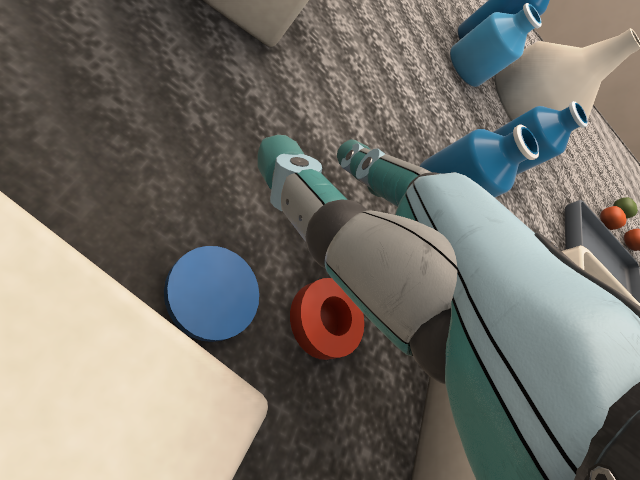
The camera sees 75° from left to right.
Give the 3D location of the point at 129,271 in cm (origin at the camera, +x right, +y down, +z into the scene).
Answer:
(-7.7, 1.3, 16.8)

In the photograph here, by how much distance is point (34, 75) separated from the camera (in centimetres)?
17.2

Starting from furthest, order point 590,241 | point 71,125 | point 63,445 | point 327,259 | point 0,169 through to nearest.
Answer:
point 590,241, point 71,125, point 0,169, point 327,259, point 63,445

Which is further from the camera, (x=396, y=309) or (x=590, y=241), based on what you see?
(x=590, y=241)

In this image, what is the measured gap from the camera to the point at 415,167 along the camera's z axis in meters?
0.150

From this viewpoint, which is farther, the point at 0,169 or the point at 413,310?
the point at 0,169

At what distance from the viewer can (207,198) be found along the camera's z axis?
0.656 feet

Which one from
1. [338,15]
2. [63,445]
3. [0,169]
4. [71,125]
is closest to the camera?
[63,445]

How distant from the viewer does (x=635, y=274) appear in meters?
0.481

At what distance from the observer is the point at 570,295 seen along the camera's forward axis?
78mm

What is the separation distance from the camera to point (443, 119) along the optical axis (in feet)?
1.189

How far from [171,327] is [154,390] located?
0.017 metres

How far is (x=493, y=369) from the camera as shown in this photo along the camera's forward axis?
76mm

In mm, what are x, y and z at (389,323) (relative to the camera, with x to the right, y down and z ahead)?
(17, 21, 102)

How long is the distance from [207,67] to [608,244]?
477mm

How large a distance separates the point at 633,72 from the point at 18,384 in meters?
2.404

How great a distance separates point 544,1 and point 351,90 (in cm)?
23.8

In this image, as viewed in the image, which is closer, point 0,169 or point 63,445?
point 63,445

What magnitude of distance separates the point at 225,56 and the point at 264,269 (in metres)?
0.126

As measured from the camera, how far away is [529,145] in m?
0.272

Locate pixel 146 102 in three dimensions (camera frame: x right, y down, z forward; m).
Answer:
(-0.083, -0.066, 0.198)

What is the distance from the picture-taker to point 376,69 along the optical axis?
0.326 meters

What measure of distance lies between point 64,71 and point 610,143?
2.440 ft
